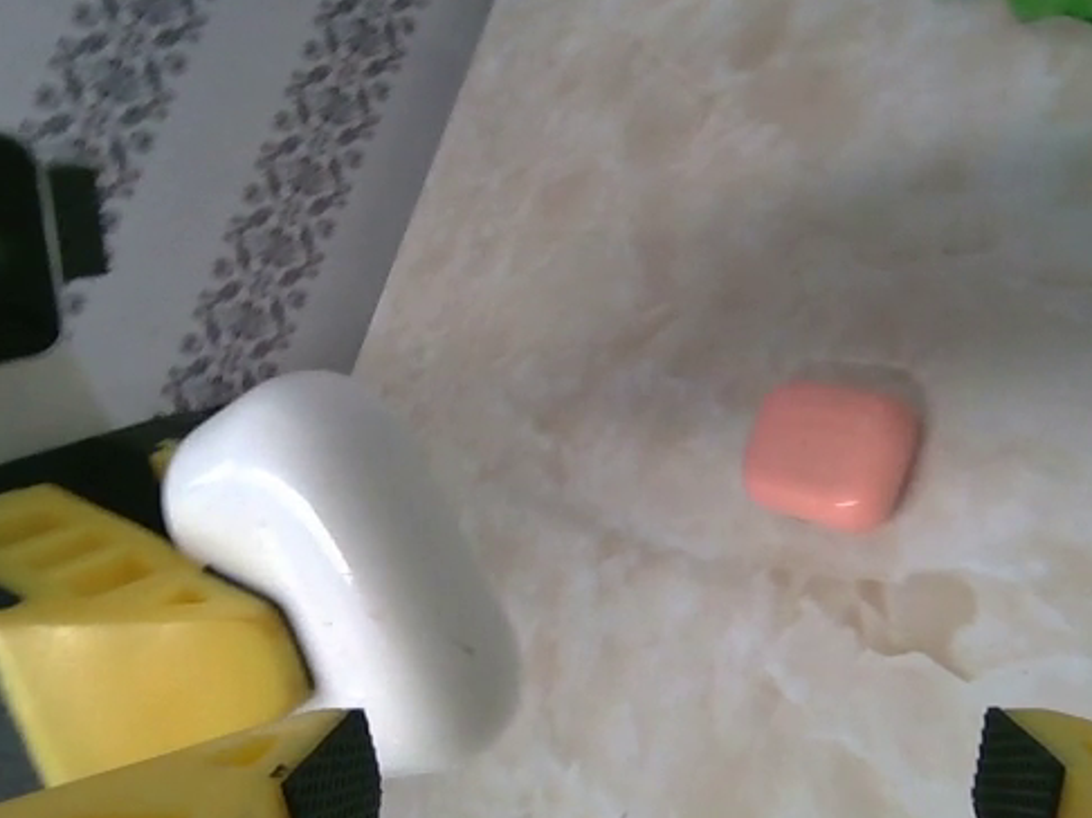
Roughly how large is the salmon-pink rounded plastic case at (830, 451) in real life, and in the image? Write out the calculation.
Real size ≈ 4.2 cm
Endpoints: (812, 519), (849, 387)
Apparent size = sqrt((849 - 812)^2 + (519 - 387)^2) = 137 px
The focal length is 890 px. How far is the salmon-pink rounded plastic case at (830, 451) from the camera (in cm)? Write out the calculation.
Depth = focal length * real size / apparent size = 890 * 4.2 / 137 = 27.3 cm
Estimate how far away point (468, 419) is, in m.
0.49
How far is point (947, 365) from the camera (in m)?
0.27
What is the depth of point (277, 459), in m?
0.11
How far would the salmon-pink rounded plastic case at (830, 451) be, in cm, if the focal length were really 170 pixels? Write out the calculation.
Depth = focal length * real size / apparent size = 170 * 4.2 / 137 = 5.2 cm
